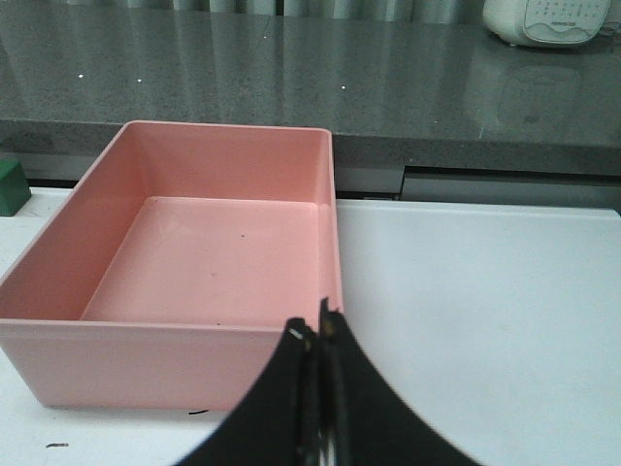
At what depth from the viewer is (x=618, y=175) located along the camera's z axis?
608 millimetres

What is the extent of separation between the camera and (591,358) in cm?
42.9

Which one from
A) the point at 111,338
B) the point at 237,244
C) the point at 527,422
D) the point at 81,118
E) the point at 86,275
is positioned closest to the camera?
the point at 111,338

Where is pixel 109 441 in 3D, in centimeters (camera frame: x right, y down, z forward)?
(-14.4, 15.9, 35.0)

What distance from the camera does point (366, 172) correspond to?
62.1cm

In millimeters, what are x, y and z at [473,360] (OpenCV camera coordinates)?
(146, 122, 422)

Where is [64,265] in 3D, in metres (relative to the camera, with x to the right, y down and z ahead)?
(-0.207, 0.037, 0.411)

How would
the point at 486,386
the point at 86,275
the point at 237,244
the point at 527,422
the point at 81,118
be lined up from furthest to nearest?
the point at 81,118 > the point at 237,244 > the point at 86,275 > the point at 486,386 > the point at 527,422

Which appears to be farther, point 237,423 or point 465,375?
point 465,375

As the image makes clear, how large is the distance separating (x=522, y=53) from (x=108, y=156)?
0.78 m

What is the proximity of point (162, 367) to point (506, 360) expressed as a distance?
290mm

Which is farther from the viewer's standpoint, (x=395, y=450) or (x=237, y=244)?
(x=237, y=244)

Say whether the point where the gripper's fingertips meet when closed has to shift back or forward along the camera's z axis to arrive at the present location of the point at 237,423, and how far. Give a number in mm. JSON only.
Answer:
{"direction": "back", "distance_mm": 44}

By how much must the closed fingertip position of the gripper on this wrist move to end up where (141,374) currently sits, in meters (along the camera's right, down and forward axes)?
(-0.120, 0.075, 0.222)

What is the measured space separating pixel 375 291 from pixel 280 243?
0.12m

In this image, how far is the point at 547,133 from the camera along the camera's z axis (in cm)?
60.6

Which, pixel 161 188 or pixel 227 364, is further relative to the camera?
pixel 161 188

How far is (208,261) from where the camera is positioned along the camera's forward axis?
0.51 metres

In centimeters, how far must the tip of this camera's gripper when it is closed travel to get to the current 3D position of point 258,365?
22.8

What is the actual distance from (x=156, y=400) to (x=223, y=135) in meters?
0.31

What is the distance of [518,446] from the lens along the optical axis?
1.177 ft

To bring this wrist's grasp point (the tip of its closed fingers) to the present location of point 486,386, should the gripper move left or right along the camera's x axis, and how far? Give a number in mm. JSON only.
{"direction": "right", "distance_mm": 146}

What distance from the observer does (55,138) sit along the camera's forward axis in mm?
587

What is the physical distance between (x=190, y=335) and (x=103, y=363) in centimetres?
7.1

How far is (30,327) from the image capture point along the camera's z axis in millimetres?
307

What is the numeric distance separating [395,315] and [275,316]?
0.382ft

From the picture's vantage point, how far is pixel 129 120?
1.920ft
